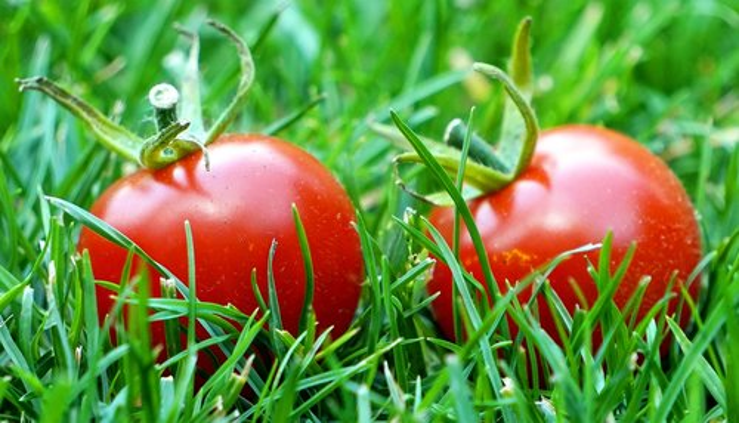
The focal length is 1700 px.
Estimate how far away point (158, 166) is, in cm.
20.6
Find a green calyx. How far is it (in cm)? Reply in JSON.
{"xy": [164, 110], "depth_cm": 20.4}
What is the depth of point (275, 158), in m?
0.206
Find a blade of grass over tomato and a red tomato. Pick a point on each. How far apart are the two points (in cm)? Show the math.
Blade of grass over tomato: pixel (454, 197), depth ≈ 20.0 cm
Red tomato: pixel (240, 229), depth ≈ 19.9 cm
Offset across the image ≈ 2.5 cm
Depth offset = 20.0 - 19.9 = 0.1 cm
Straight-line distance = √(offset across the image² + depth offset²) = √(2.5² + 0.1²) = 2.5 cm
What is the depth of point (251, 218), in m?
0.199
